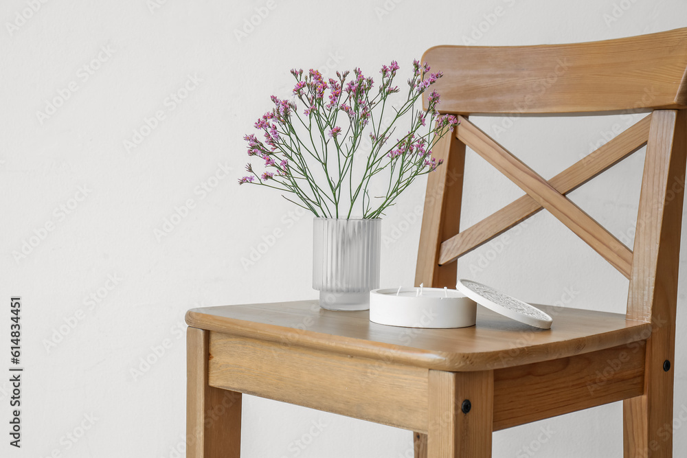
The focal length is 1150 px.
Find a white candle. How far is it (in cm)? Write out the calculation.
Pixel: (422, 307)
Opposite edges: (369, 305), (475, 310)
Apparent size = √((475 − 369)² + (310 − 305)²) = 106 px
Actual size ≈ 12.1 cm
Distance from the camera = focal length × actual size / apparent size = 1150 × 12.1 / 106 = 131.3 cm
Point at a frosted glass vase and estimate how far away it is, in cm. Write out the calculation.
Pixel: (345, 261)
Opposite edges: (343, 310), (347, 219)
Apparent size = √((347 − 343)² + (310 − 219)²) = 91 px
Actual size ≈ 11.6 cm
Distance from the camera = focal length × actual size / apparent size = 1150 × 11.6 / 91 = 146.6 cm
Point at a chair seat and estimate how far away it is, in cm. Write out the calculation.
Pixel: (423, 342)
Opposite edges: (186, 321), (643, 338)
Apparent size = √((643 − 186)² + (338 − 321)²) = 457 px
Actual size ≈ 51.1 cm
Distance from the camera = focal length × actual size / apparent size = 1150 × 51.1 / 457 = 128.6 cm
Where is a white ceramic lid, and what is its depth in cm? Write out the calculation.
Pixel: (504, 304)
Opposite edges: (457, 283), (550, 324)
Apparent size = √((550 − 457)² + (324 − 283)²) = 102 px
Actual size ≈ 11.5 cm
Distance from the camera = focal length × actual size / apparent size = 1150 × 11.5 / 102 = 129.7 cm
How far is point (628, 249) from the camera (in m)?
1.46
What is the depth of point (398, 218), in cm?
199.4
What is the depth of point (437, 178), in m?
1.64
